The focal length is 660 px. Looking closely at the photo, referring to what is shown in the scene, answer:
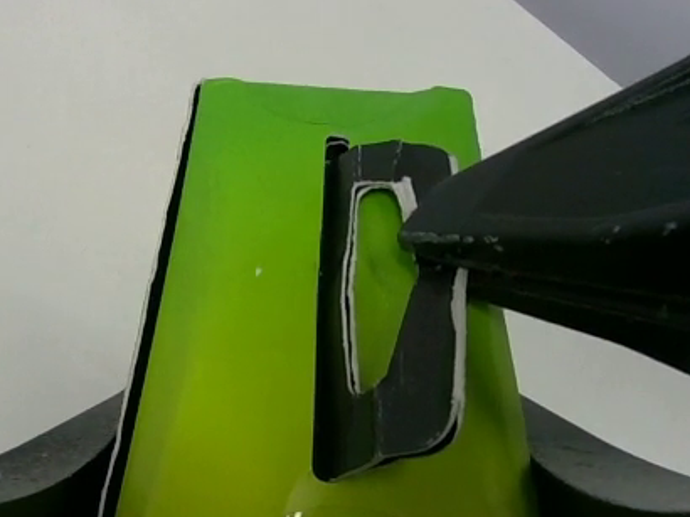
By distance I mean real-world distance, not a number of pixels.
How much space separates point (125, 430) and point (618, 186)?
2.51 inches

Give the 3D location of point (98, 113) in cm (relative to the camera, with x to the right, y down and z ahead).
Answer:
(-14.0, -8.2, 36.8)

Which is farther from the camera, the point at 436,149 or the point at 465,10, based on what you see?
the point at 465,10

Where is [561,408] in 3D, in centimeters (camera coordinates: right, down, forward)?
(10.1, 7.1, 31.2)

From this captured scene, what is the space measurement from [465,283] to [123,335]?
0.228 metres

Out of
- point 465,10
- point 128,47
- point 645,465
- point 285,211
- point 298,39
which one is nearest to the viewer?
point 645,465

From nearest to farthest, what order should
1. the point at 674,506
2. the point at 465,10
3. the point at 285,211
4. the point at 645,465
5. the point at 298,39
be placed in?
the point at 674,506, the point at 645,465, the point at 285,211, the point at 298,39, the point at 465,10

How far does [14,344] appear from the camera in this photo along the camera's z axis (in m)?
0.270

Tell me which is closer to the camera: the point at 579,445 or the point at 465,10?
the point at 579,445

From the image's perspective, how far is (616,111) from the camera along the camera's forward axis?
84mm

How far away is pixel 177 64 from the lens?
412 millimetres

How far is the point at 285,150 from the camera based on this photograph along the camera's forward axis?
10.8 cm

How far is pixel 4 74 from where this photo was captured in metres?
0.372

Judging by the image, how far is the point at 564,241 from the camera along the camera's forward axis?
0.071 m

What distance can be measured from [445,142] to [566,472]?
5.8 centimetres

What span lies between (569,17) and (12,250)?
51.8cm

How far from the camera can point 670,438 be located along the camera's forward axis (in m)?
0.315

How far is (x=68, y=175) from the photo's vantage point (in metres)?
0.334

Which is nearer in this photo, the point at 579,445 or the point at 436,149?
the point at 579,445

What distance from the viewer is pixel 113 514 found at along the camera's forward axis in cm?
7.4

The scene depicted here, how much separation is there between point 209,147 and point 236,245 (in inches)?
0.83

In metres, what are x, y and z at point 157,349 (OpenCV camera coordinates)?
(-0.025, 0.012, 0.086)

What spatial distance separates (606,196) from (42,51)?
0.402 m
